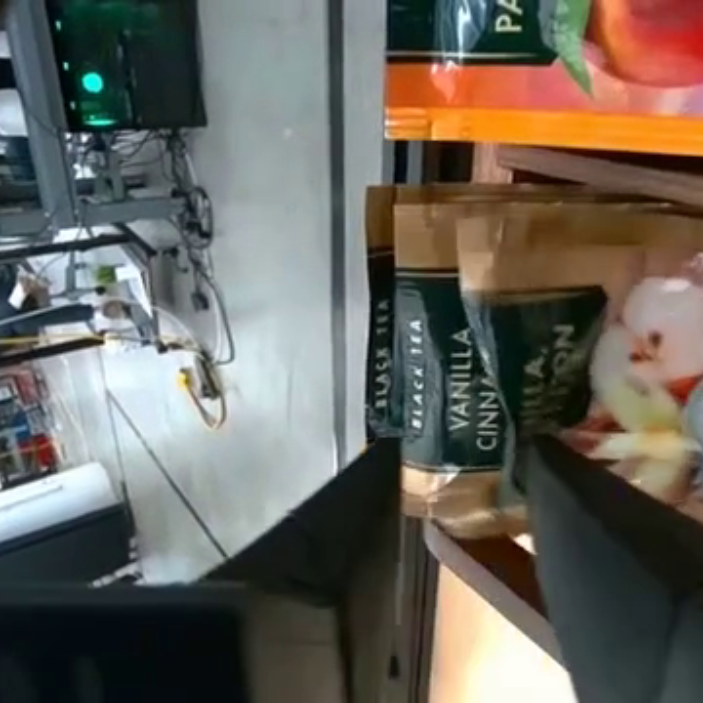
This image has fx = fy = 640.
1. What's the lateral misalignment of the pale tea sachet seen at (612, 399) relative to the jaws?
Close to 0.025m to the right.
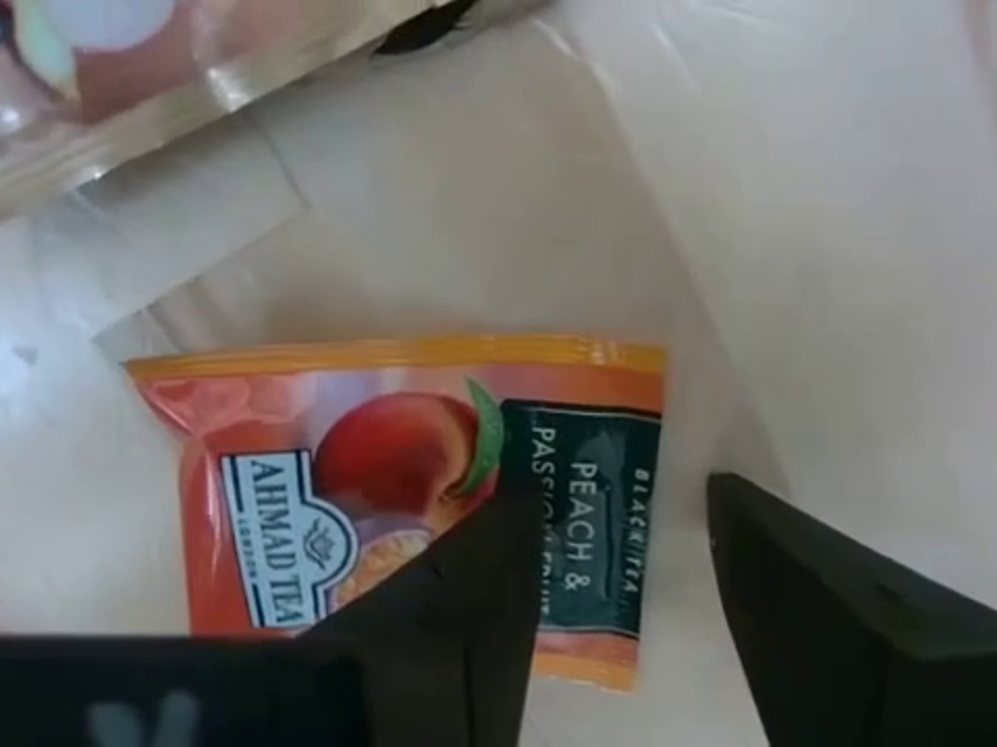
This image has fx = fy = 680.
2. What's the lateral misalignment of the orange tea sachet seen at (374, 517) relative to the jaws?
Close to 0.035m to the left.
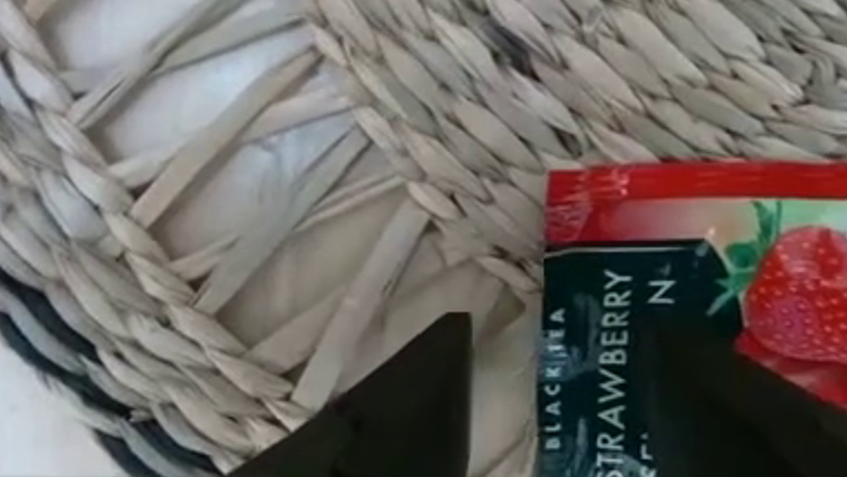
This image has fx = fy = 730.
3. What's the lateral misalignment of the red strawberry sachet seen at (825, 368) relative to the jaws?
Close to 0.035m to the right.
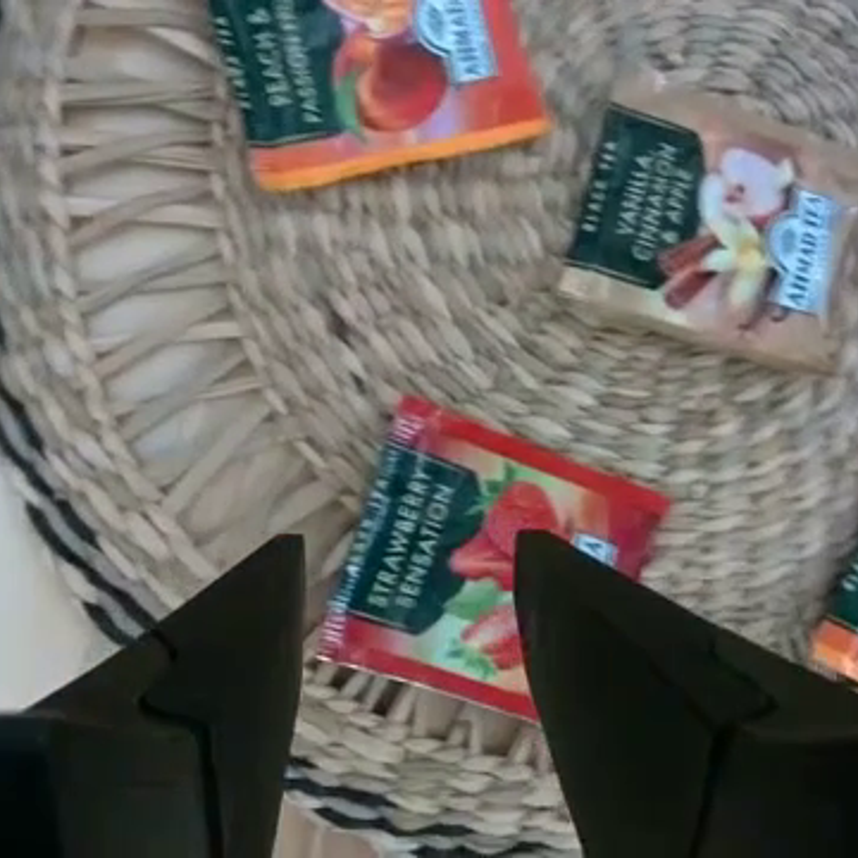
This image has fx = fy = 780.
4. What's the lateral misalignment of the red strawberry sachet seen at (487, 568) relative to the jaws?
Close to 0.025m to the right.
